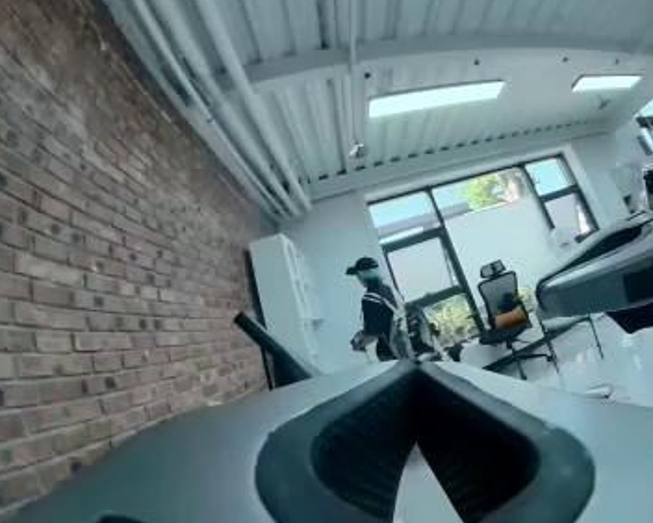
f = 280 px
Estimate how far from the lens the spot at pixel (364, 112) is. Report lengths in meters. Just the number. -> 2.47
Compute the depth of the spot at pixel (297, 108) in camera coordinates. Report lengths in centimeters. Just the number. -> 231
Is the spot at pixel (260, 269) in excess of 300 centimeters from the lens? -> no
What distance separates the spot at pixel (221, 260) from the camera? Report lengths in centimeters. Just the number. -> 184
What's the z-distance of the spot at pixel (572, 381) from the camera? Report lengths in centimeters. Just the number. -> 171
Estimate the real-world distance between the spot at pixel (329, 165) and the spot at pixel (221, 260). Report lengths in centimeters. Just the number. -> 206
